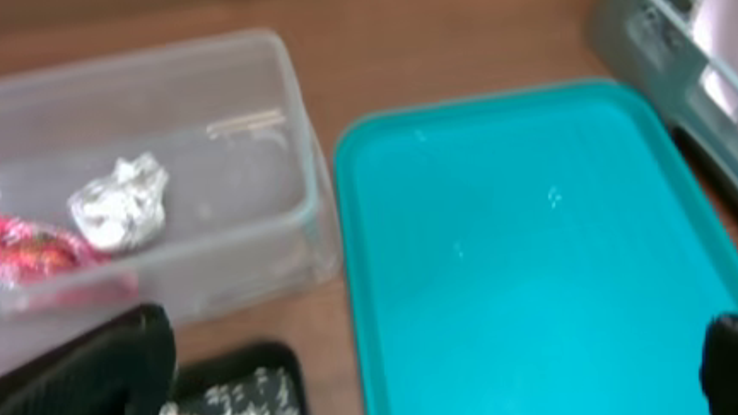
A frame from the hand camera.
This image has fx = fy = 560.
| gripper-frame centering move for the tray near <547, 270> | 8.5 centimetres right and 21.6 centimetres down |
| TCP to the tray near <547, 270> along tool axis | 27.8 centimetres |
